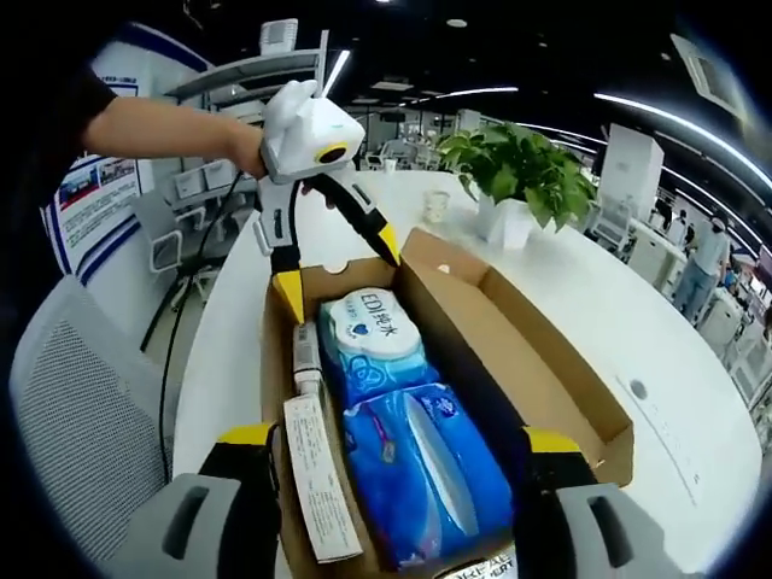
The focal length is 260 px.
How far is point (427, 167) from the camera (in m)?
5.00
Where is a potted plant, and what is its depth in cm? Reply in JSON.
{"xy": [532, 183], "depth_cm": 41.8}
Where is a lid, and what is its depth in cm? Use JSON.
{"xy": [370, 325], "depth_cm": 23.5}
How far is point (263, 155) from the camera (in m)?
0.17
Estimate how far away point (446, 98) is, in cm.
466.3
